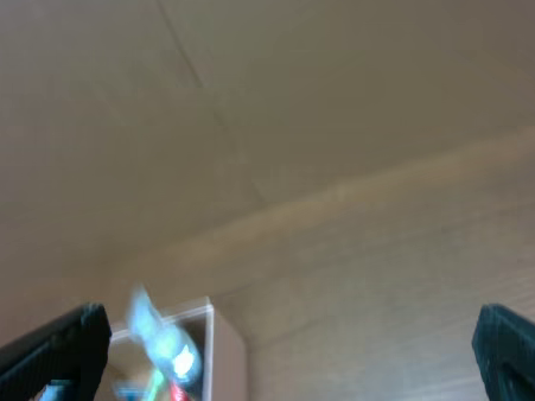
Looking through the wrist camera, do I go up or down to face the bottle @ (172, 349) head-on? down
How far in front of the tool tip does the bottle @ (172, 349) sit along the gripper's axis, ignoring sideways offset (cm)? 23.1 cm
Could you tell me how far to the left or right the bottle @ (172, 349) is from the fingers (cm)? 12.4 cm left
